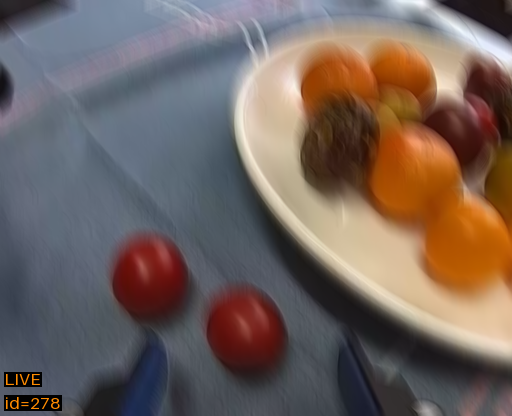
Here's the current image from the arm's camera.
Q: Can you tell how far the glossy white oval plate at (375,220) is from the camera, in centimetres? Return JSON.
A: {"answer_cm": 16.9}
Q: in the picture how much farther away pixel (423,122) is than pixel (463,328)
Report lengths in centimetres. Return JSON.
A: {"answer_cm": 5.1}
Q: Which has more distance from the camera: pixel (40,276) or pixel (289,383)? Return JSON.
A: {"answer": "pixel (40,276)"}
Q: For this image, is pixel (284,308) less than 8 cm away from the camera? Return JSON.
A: {"answer": false}
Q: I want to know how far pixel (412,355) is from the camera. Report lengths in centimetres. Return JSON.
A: {"answer_cm": 13.6}
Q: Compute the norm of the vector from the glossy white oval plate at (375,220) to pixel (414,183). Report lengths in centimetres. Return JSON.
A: {"answer_cm": 2.7}
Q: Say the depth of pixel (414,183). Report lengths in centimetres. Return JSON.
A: {"answer_cm": 15.1}
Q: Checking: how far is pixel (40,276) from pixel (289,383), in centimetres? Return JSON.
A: {"answer_cm": 11.5}
